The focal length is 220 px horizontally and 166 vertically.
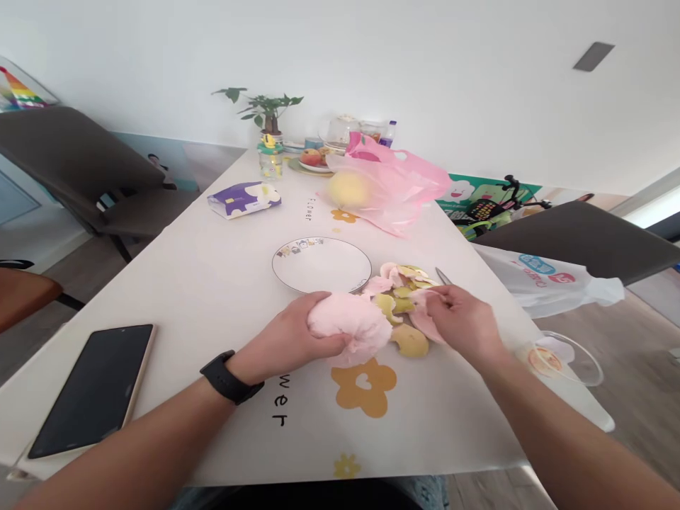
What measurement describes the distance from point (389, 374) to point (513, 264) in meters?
0.714

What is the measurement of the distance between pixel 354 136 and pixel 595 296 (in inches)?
35.57

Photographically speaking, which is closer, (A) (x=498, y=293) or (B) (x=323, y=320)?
(B) (x=323, y=320)

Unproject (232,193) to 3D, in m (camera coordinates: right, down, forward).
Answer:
(-0.290, -0.219, 0.584)

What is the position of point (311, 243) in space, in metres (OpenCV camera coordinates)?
(-0.071, -0.037, 0.529)

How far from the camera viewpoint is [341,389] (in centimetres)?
30.8

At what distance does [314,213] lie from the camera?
2.238 ft

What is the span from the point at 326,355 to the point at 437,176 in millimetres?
531

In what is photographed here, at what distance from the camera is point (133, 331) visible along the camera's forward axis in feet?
1.038

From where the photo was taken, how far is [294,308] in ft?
0.960

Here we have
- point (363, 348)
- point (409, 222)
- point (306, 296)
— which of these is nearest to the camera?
point (363, 348)

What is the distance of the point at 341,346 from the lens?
0.255 m

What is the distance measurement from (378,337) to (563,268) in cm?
76.4

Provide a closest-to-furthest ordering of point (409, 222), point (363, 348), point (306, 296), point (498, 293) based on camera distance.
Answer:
1. point (363, 348)
2. point (306, 296)
3. point (498, 293)
4. point (409, 222)

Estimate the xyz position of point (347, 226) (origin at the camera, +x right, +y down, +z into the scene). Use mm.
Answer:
(19, -113, 663)

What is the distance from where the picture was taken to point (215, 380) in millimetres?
224

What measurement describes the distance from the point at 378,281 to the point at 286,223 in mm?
348

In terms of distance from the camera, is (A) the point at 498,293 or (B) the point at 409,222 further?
(B) the point at 409,222

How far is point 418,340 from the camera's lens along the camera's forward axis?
1.226 feet

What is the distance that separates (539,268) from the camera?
2.471ft

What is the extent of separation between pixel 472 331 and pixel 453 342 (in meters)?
0.026

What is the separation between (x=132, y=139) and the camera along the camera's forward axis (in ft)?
3.983
